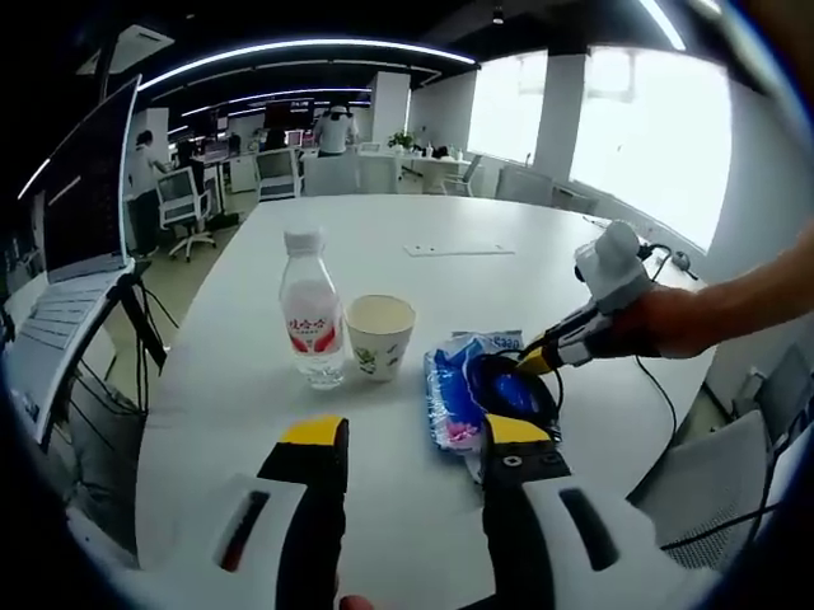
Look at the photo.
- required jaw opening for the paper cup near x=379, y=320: 6.2 centimetres
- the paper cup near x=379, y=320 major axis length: 8.9 centimetres
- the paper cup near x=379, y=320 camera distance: 29.4 centimetres
